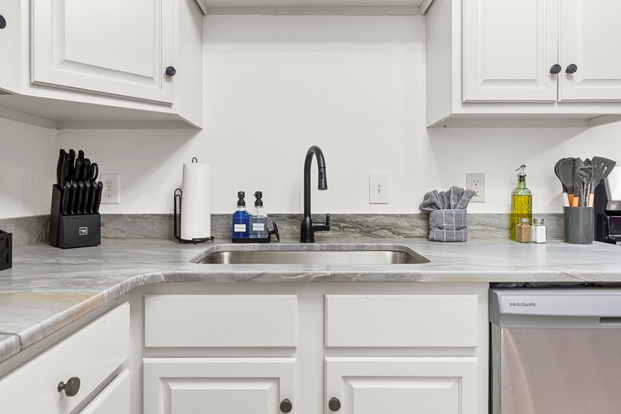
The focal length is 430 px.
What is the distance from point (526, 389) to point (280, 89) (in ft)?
4.47

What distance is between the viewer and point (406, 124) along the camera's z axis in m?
1.78

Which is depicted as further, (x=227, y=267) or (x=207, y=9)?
(x=207, y=9)

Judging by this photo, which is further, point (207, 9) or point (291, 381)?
point (207, 9)

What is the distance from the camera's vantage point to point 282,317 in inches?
44.1

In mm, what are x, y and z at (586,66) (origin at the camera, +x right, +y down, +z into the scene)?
(946, -481, 1445)

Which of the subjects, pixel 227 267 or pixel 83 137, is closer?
pixel 227 267

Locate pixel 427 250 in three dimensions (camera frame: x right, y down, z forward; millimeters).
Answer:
(396, 148, 1447)

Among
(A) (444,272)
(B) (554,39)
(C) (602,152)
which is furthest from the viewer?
(C) (602,152)

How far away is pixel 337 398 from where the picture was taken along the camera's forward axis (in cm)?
112

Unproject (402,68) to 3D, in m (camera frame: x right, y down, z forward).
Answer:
(0.39, -0.58, 1.77)

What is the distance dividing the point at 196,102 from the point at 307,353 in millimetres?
1084

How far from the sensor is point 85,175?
154 centimetres

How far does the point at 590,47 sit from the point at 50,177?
2.08m

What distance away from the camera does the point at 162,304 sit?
1114mm

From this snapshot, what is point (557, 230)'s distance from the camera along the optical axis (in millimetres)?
1762

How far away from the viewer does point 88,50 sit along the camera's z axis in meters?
1.26

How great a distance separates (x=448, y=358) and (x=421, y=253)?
368mm

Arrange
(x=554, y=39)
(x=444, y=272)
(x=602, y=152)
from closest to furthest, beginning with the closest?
(x=444, y=272)
(x=554, y=39)
(x=602, y=152)

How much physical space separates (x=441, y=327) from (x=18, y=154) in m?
1.53

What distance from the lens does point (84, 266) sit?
1162 millimetres

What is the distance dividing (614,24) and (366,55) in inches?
34.2

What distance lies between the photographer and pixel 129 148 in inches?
70.2
